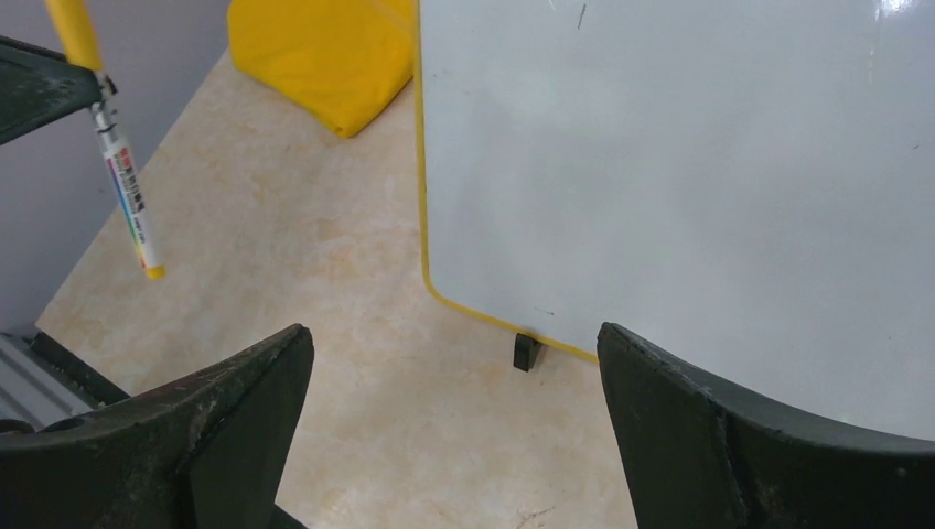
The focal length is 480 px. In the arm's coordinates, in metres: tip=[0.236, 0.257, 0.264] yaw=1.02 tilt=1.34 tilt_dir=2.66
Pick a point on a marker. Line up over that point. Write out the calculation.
Marker: at (79, 55)
Where the gripper would land: (553, 432)
Error right in the picture ≈ -0.142 m
Error up in the picture ≈ 0.113 m
Picture right, in the arm's axes = (cos(yaw), sin(yaw)) = (cos(1.02), sin(1.02)) = (0.523, 0.852)
Picture up, in the arm's axes = (-sin(yaw), cos(yaw)) = (-0.852, 0.523)
Move = error right × picture right + error up × picture up = -0.142 × (0.523, 0.852) + 0.113 × (-0.852, 0.523) = (-0.171, -0.062) m
Target = tip + move = (0.236, 0.257) + (-0.171, -0.062) = (0.065, 0.195) m
Length of the move = √((-0.171)² + (-0.062)²) = 0.182 m
Lined up to begin with (within 0.02 m)? 0.182 ≥ 0.02, so no
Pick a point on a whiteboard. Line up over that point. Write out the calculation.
Whiteboard: at (679, 146)
Where the gripper would land: (553, 432)
Error right in the picture ≈ 0.096 m
Error up in the picture ≈ 0.117 m
Picture right, in the arm's axes = (cos(yaw), sin(yaw)) = (cos(1.02), sin(1.02)) = (0.523, 0.852)
Picture up, in the arm's axes = (-sin(yaw), cos(yaw)) = (-0.852, 0.523)
Move = error right × picture right + error up × picture up = 0.096 × (0.523, 0.852) + 0.117 × (-0.852, 0.523) = (-0.049, 0.143) m
Target = tip + move = (0.236, 0.257) + (-0.049, 0.143) = (0.187, 0.400) m
Length of the move = √((-0.049)² + 0.143²) = 0.151 m
Lined up to begin with (within 0.02 m)? 0.151 ≥ 0.02, so no
